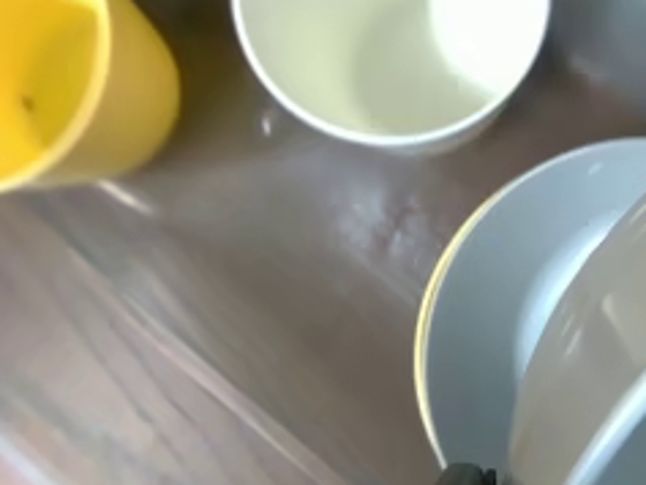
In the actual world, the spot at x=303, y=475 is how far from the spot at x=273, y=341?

4.6 centimetres

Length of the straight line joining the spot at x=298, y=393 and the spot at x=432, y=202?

7.8 centimetres

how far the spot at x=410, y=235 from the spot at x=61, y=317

12.1 centimetres

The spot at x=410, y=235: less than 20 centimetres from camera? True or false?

False

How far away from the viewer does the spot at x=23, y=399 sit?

32.4 centimetres

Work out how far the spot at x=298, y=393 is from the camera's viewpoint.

30.6 centimetres

